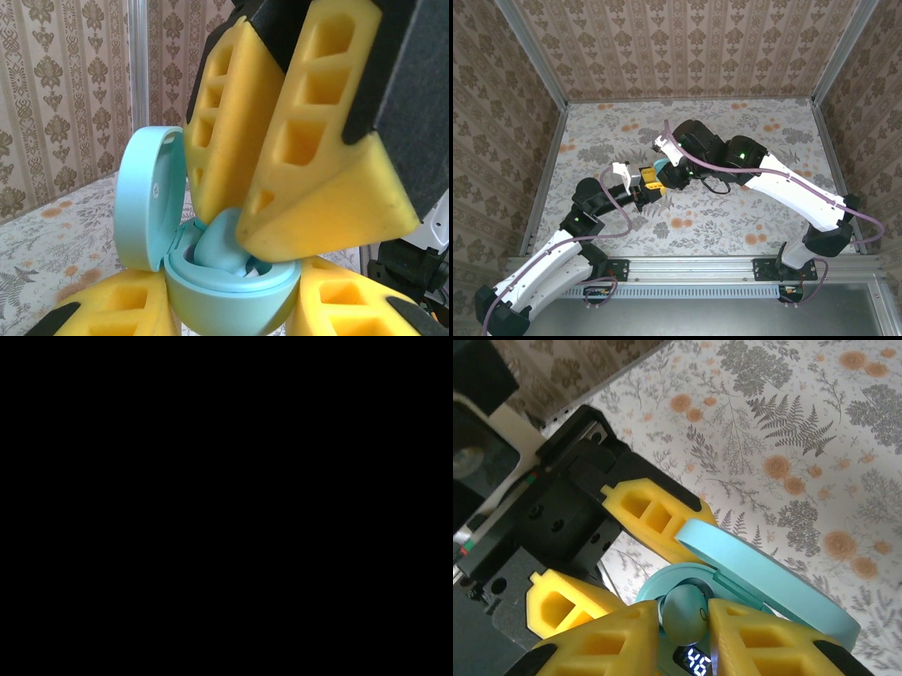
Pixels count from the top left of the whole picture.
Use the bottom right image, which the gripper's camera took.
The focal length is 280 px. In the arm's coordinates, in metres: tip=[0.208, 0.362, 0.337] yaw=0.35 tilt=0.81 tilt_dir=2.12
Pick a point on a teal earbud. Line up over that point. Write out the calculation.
Teal earbud: at (686, 612)
Spot straight below the gripper: (682, 612)
Offset right in the image ≈ 0.002 m
Offset up in the image ≈ 0.000 m
Image right, in the arm's axes = (cos(yaw), sin(yaw)) = (cos(0.35), sin(0.35)) = (0.939, 0.343)
Image up, in the arm's axes = (-sin(yaw), cos(yaw)) = (-0.343, 0.939)
Move = offset right × image right + offset up × image up = 0.002 × (0.939, 0.343) + 0.000 × (-0.343, 0.939) = (0.002, 0.001) m
New position = tip + move = (0.208, 0.362) + (0.002, 0.001) = (0.210, 0.363) m
Length of the move = √(0.002² + 0.001²) = 0.002 m
Lined up before the move (within 0.02 m)? 0.002 < 0.02, so yes
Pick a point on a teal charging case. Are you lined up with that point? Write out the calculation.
Teal charging case: at (663, 588)
Spot straight below the gripper: (682, 612)
Offset right in the image ≈ -0.008 m
Offset up in the image ≈ 0.008 m
Image right, in the arm's axes = (cos(yaw), sin(yaw)) = (cos(0.35), sin(0.35)) = (0.939, 0.343)
Image up, in the arm's axes = (-sin(yaw), cos(yaw)) = (-0.343, 0.939)
Move = offset right × image right + offset up × image up = -0.008 × (0.939, 0.343) + 0.008 × (-0.343, 0.939) = (-0.010, 0.005) m
New position = tip + move = (0.208, 0.362) + (-0.010, 0.005) = (0.198, 0.367) m
Length of the move = √((-0.010)² + 0.005²) = 0.011 m
Lined up (within 0.02 m)? 0.011 < 0.02, so yes
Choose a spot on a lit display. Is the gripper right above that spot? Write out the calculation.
Lit display: at (695, 664)
Spot straight below the gripper: (682, 612)
Offset right in the image ≈ 0.002 m
Offset up in the image ≈ -0.017 m
Image right, in the arm's axes = (cos(yaw), sin(yaw)) = (cos(0.35), sin(0.35)) = (0.939, 0.343)
Image up, in the arm's axes = (-sin(yaw), cos(yaw)) = (-0.343, 0.939)
Move = offset right × image right + offset up × image up = 0.002 × (0.939, 0.343) + (-0.017) × (-0.343, 0.939) = (0.008, -0.015) m
New position = tip + move = (0.208, 0.362) + (0.008, -0.015) = (0.216, 0.347) m
Length of the move = √(0.008² + (-0.015)²) = 0.017 m
Lined up (within 0.02 m)? 0.017 < 0.02, so yes
